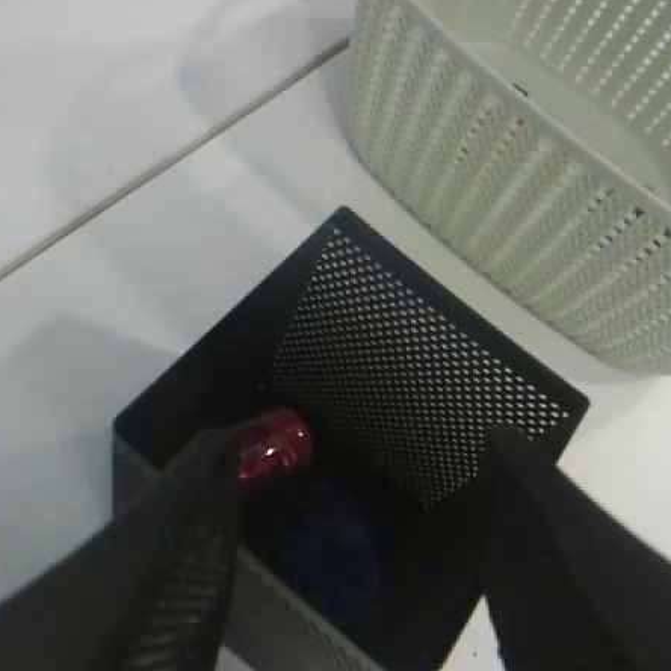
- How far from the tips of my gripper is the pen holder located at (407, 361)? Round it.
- around 7cm
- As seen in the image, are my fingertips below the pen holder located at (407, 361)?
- yes
